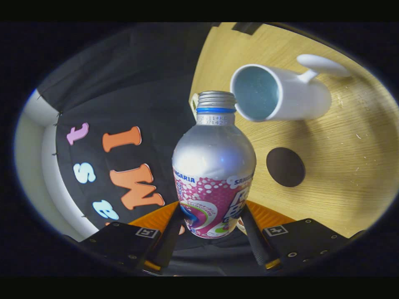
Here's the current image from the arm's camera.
Can you see whether the bottle at pixel (214, 166) or the spot at pixel (286, 209) is farther from the camera? Return JSON.
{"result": "spot at pixel (286, 209)"}

How far away does the spot at pixel (126, 192) sit from the point where this was shot (inches)? Return JSON.
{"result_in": 24.3}

Depth-wise, which is further back, the spot at pixel (114, 189) or the spot at pixel (318, 128)? Return JSON.
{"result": "spot at pixel (114, 189)"}

At what distance from the camera does the spot at pixel (185, 243) appear (inches)? Return JSON.
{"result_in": 25.2}

Report the depth value at the spot at pixel (109, 219). (Unit: inches) Return JSON.
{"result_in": 23.1}

Tell me the distance from the camera to the spot at pixel (111, 126). (Unit: inches) Return JSON.
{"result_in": 22.8}

Between the spot at pixel (109, 219) and the bottle at pixel (214, 166), how far is it (inches)? Return JSON.
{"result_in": 35.5}

